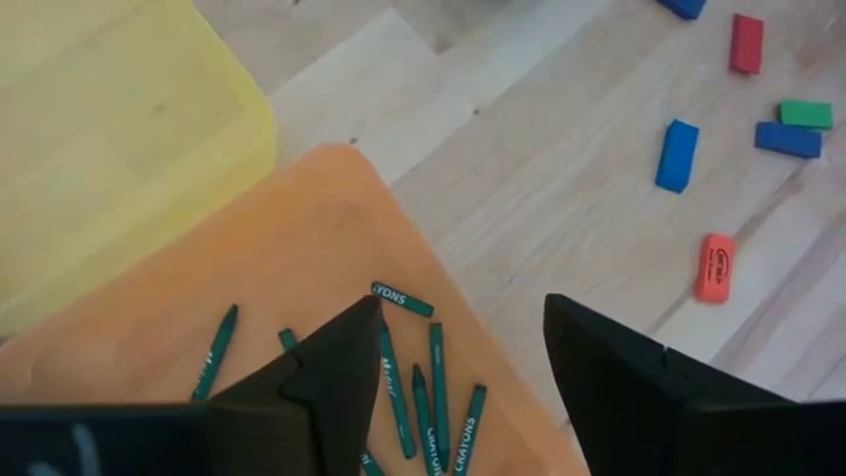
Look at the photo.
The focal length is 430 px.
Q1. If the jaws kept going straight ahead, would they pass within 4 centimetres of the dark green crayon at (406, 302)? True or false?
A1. false

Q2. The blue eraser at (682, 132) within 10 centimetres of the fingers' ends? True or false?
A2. false

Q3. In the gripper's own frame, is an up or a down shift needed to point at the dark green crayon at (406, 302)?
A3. down

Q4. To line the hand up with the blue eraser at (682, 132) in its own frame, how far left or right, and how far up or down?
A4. right by 17.3 centimetres and up by 2.5 centimetres

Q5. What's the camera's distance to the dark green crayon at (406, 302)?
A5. approx. 26.3 centimetres

